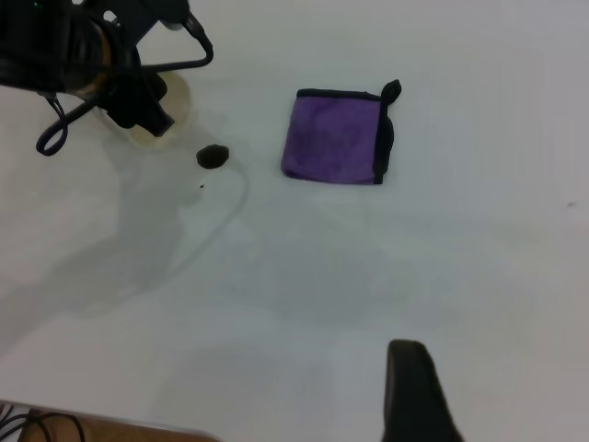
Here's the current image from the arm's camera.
Width of the rag at pixel [336, 138] please. Give it in cm. No need to be exact. Don't use digits.
Eleven centimetres
How wide does the hand have to open to take the stain at pixel [213, 157], in cm? No need to be exact. Don't use digits.
Four centimetres
